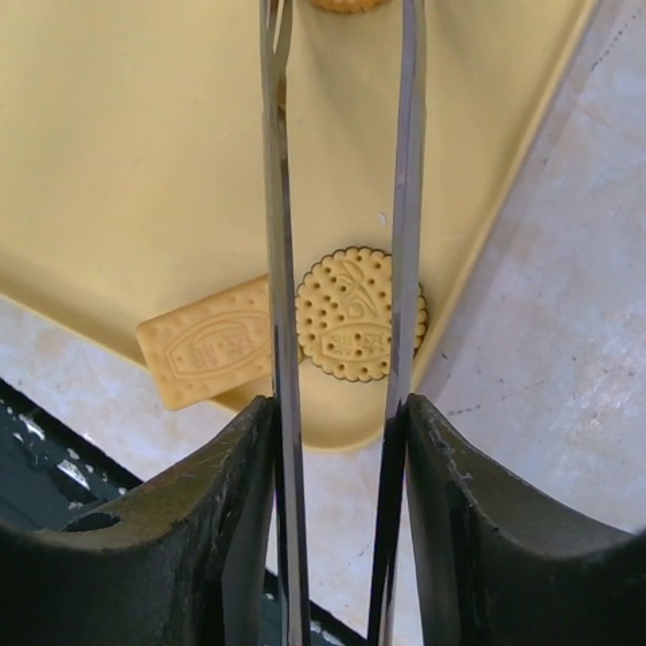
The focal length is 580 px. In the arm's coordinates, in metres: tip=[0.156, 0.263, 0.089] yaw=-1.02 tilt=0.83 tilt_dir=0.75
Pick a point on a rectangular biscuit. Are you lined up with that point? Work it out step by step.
Rectangular biscuit: at (205, 342)
Where the gripper would land if lowered vertically: (382, 372)
Offset right in the image ~ -0.066 m
Offset up in the image ~ 0.010 m
Image right, in the arm's axes = (cos(yaw), sin(yaw)) = (cos(-1.02), sin(-1.02)) = (0.523, -0.852)
Image up, in the arm's axes = (-sin(yaw), cos(yaw)) = (0.852, 0.523)
Move = offset right * image right + offset up * image up = -0.066 * (0.523, -0.852) + 0.010 * (0.852, 0.523) = (-0.026, 0.061) m
New position = tip + move = (0.156, 0.263) + (-0.026, 0.061) = (0.130, 0.324) m
Length of the move = sqrt((-0.026)**2 + 0.061**2) = 0.066 m
Lined up (within 0.02 m)? 0.066 >= 0.02, so no
